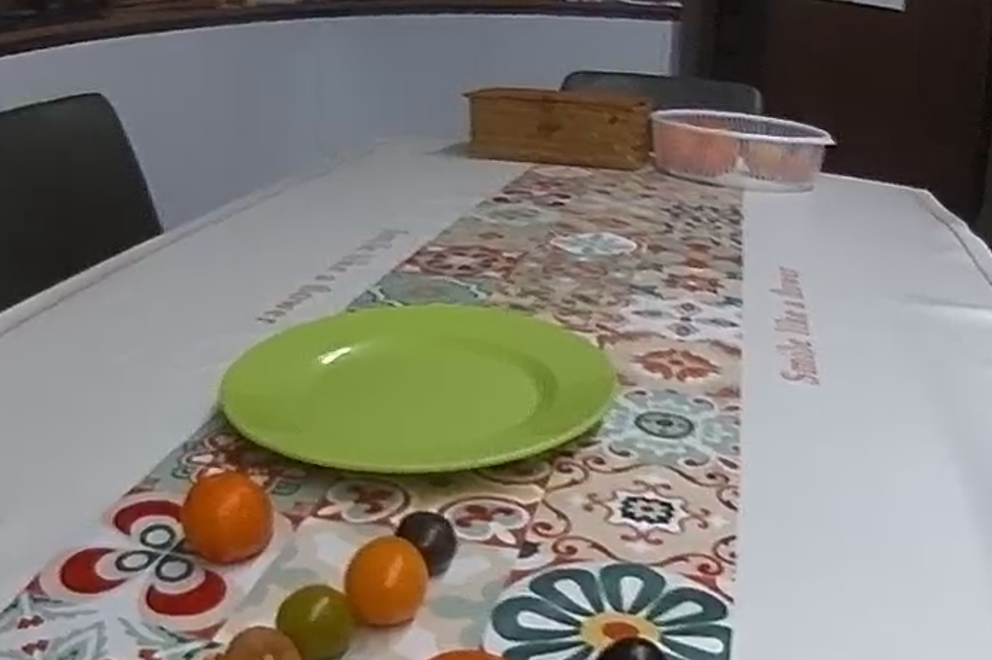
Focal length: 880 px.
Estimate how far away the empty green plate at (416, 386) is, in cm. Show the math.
Actual span ≈ 21.6 cm
Edges: (218, 389), (618, 389)
Span in the image = 618 - 218 = 400 px
Distance = focal length · actual span / span in the image = 880 · 21.6 / 400 = 47.5 cm
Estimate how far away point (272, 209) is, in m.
0.92
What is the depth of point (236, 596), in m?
0.34
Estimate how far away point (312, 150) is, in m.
2.07
